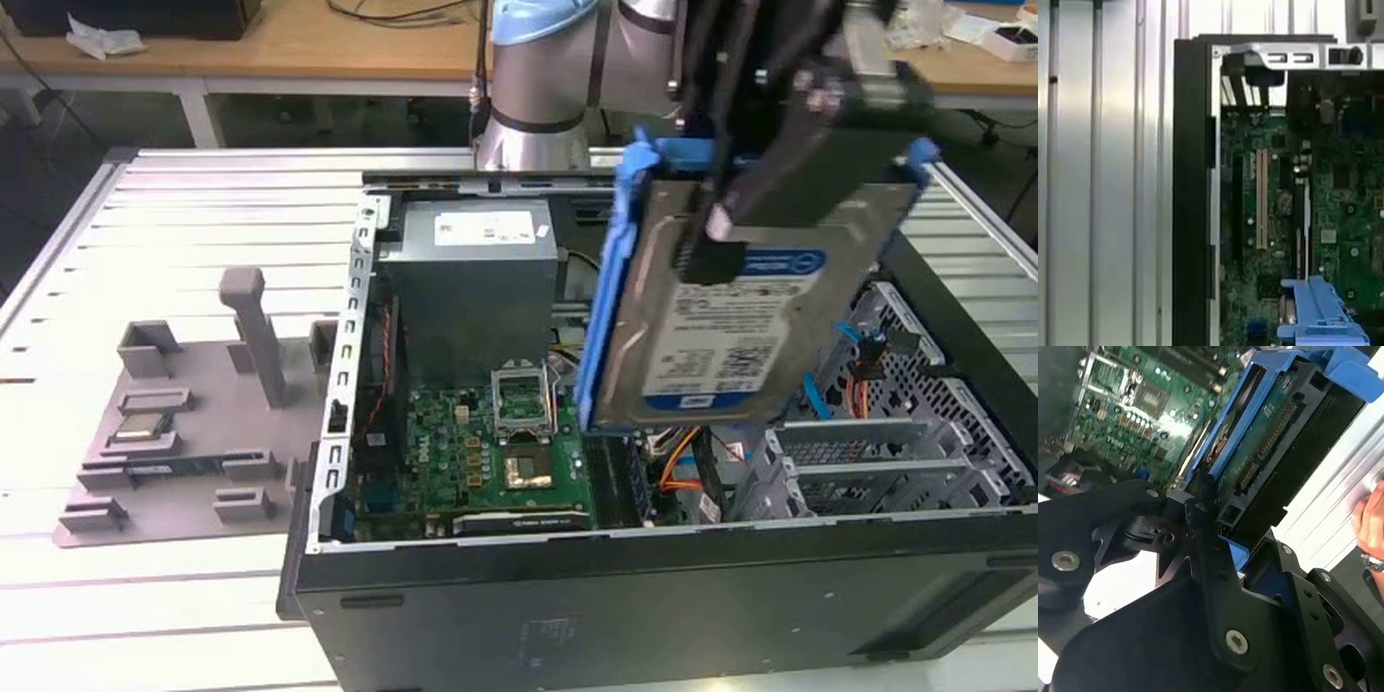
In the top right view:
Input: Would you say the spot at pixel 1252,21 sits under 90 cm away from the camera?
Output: Yes
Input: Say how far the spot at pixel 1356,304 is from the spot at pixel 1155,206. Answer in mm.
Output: About 202 mm
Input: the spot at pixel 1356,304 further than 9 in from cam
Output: Yes
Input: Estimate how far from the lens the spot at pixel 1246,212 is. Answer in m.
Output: About 0.445 m
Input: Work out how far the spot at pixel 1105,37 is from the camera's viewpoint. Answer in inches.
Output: About 19.9 in
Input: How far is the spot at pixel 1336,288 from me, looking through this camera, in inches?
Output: About 17.0 in
